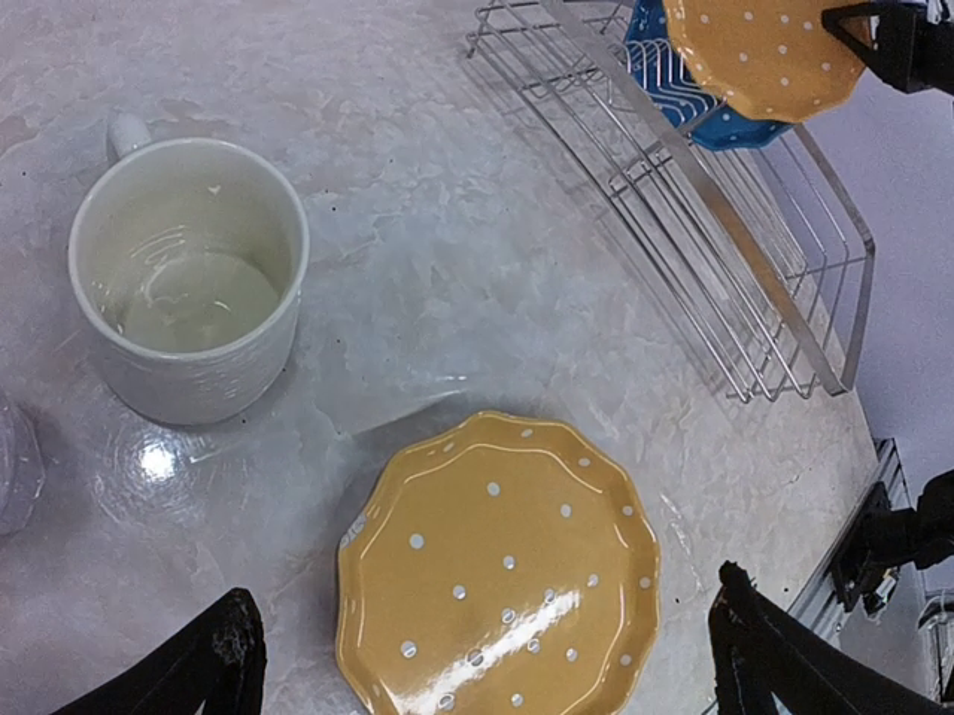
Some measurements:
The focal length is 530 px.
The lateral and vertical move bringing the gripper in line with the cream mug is 13.8 cm to the left and 4.3 cm up.
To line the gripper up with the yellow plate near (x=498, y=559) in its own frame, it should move 1.0 cm to the right and 11.9 cm down.
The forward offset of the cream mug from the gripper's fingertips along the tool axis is 16.3 cm.
